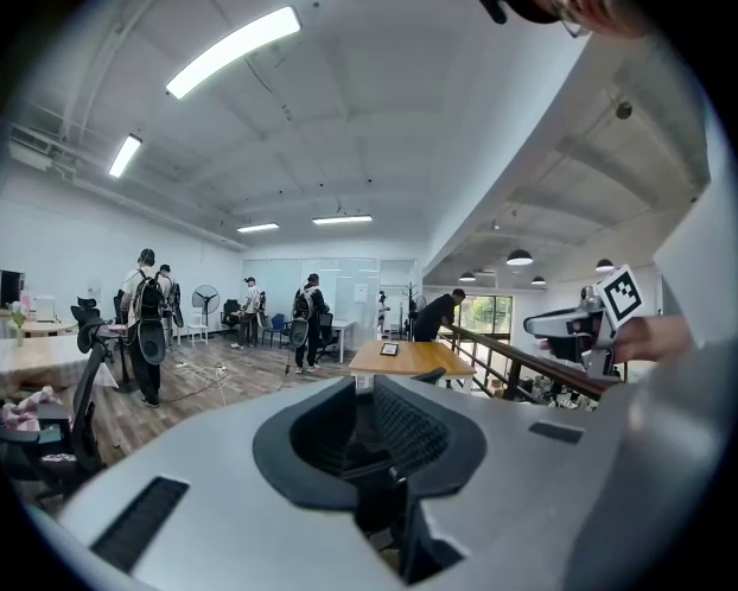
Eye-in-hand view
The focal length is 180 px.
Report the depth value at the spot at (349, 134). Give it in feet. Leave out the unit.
7.1
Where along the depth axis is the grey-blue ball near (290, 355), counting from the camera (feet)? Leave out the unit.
not in the image
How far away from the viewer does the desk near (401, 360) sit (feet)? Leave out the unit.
5.0
